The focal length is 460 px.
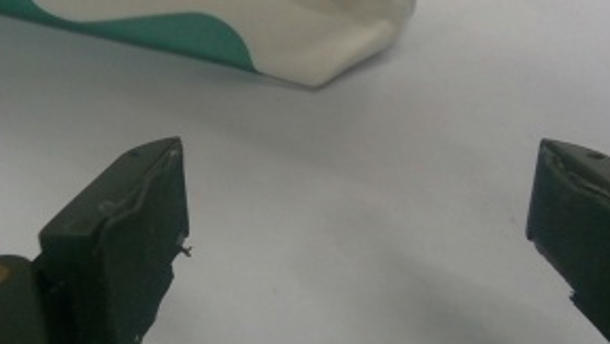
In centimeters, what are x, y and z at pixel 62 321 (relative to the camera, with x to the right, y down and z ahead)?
(-3.5, 2.2, 7.0)

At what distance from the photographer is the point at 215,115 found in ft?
0.57

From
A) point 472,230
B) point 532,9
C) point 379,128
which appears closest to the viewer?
point 472,230

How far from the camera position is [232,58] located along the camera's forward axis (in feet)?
0.59

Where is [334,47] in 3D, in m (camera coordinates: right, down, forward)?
(0.011, -0.047, 0.172)

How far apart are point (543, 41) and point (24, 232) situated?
0.21 m

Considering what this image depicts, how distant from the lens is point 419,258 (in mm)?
141

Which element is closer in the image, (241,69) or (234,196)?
(234,196)

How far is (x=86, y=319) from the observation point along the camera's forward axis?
0.228 ft

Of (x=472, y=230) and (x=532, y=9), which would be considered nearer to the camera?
(x=472, y=230)

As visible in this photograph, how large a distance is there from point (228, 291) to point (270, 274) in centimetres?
1.3

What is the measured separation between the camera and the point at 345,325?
132 mm

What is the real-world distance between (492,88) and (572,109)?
3.0 centimetres

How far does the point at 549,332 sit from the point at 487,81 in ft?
0.31

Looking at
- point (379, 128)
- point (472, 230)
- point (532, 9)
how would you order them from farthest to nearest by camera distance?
point (532, 9), point (379, 128), point (472, 230)

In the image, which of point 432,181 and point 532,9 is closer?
point 432,181

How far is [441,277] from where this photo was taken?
13.8 cm

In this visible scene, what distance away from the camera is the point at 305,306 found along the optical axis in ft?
0.45

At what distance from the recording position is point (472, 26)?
19.6 centimetres

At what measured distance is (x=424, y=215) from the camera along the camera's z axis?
0.15 m

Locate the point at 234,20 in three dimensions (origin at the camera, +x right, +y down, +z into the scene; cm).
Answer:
(-2.6, -5.7, 17.1)

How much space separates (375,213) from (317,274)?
27 millimetres

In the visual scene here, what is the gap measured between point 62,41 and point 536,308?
21.1cm
